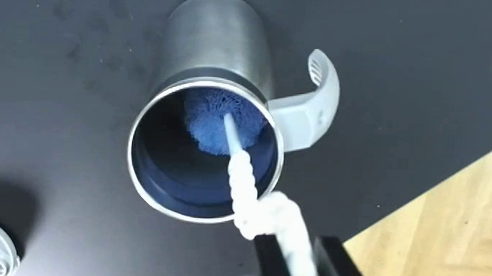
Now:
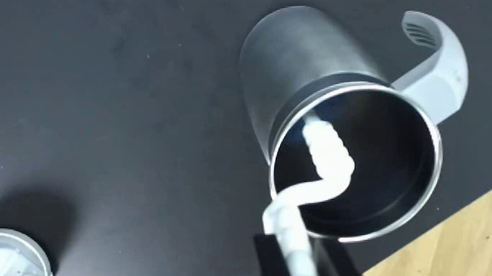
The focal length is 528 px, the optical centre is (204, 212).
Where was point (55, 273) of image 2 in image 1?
[21, 257]
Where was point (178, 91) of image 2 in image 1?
[130, 93]
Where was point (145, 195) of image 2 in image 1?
[103, 187]
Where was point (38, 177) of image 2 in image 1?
[2, 169]
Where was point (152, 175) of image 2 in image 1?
[108, 169]
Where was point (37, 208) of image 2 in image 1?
[3, 198]
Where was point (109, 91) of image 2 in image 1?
[66, 91]
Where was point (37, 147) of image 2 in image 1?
[0, 142]
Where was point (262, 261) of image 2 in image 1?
on the gripper
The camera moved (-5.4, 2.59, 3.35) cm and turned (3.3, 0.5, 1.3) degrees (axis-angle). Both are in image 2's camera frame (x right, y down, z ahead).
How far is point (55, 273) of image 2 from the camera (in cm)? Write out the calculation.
Match in image 1: (21, 257)
Lens distortion: small
With the camera's turn undone = (21, 257) rotated by (-3.3, -0.5, -1.3) degrees = (16, 292)
Parallax in x = 16 - 55 = -39 px
Pixels from centre = 16 - 204 = -188 px
Depth = (focal length * move right - pixels from centre * move ahead) / parallax = (528 * (-5.4) - (-188) * 3.35) / (-39) = (-2851.2 - (-629.8)) / (-39) = -2221.4 / (-39) = 57.0 cm
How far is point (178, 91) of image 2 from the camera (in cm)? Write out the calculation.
Match in image 1: (130, 93)
Lens distortion: small
With the camera's turn undone = (130, 93) rotated by (-3.3, -0.5, -1.3) degrees = (124, 126)
Parallax in x = 124 - 178 = -54 px
Pixels from centre = 124 - 204 = -80 px
Depth = (focal length * move right - pixels from centre * move ahead) / parallax = (528 * (-5.4) - (-80) * 3.35) / (-54) = (-2851.2 - (-268)) / (-54) = -2583.2 / (-54) = 47.8 cm
